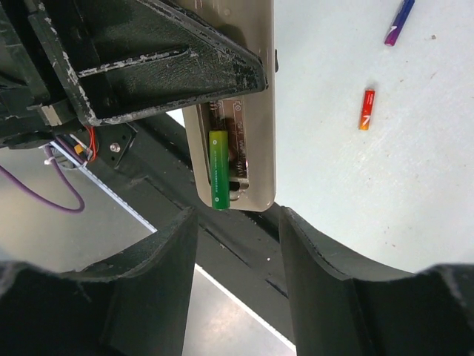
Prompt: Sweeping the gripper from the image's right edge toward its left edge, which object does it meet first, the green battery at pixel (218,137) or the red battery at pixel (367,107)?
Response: the red battery

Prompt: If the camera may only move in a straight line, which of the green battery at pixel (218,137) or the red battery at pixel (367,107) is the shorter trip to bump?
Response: the green battery

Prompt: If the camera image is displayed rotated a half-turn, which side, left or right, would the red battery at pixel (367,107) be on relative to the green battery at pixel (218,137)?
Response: left

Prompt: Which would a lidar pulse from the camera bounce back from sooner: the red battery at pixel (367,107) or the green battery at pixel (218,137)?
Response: the green battery

